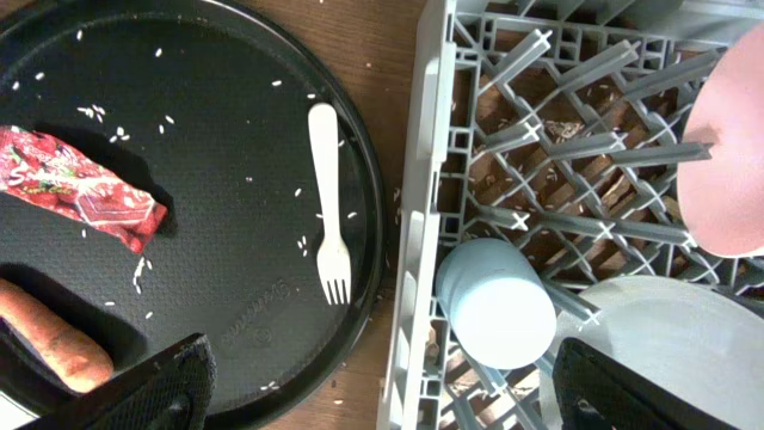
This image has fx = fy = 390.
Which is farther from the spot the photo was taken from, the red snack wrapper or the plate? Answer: red snack wrapper
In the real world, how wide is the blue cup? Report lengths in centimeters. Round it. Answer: 6
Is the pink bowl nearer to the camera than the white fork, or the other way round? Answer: pink bowl
